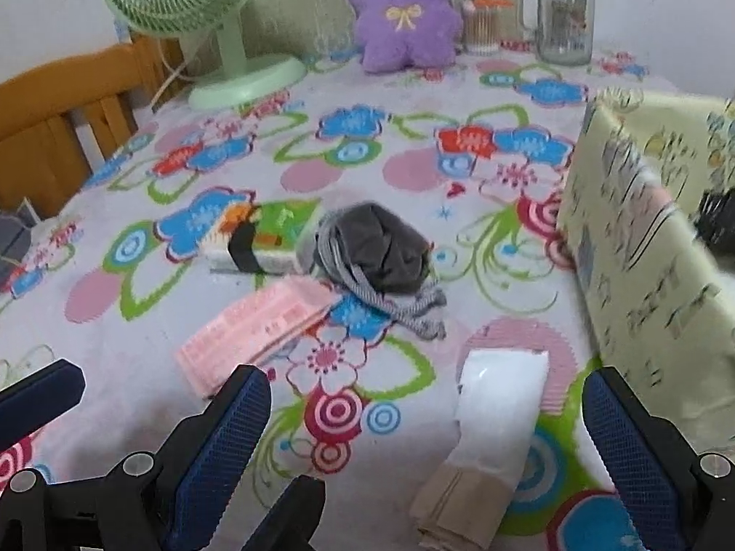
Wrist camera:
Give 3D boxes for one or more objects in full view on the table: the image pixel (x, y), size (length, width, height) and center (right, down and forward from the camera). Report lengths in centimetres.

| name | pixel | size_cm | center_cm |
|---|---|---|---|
| gray drawstring pouch | [367, 249] | [6.2, 3.1, 5.0] | [0.5, -0.2, 22.2] |

